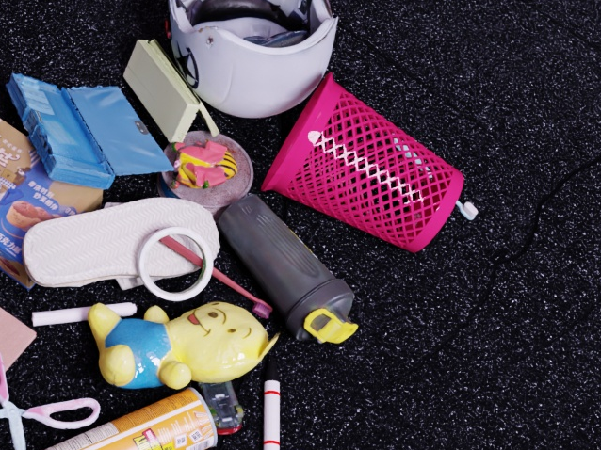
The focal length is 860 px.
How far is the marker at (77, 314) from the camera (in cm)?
109.3
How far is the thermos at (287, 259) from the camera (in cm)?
112.8
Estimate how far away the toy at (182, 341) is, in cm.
104.3
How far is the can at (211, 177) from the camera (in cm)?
120.9
